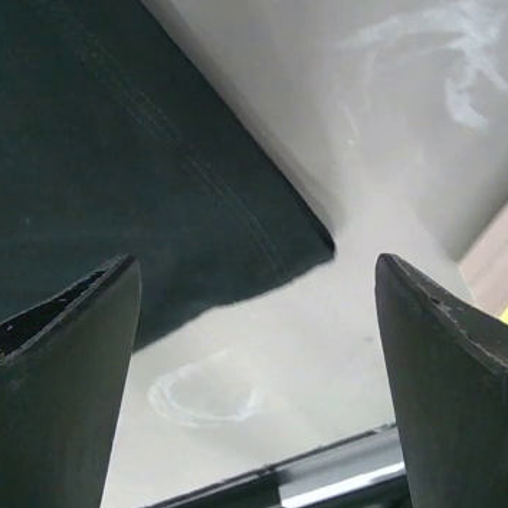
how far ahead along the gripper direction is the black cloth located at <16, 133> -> approx. 0.028 m
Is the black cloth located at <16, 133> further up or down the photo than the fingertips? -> up
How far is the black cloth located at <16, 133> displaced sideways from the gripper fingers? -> left: 0.064 m
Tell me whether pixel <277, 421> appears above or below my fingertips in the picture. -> below
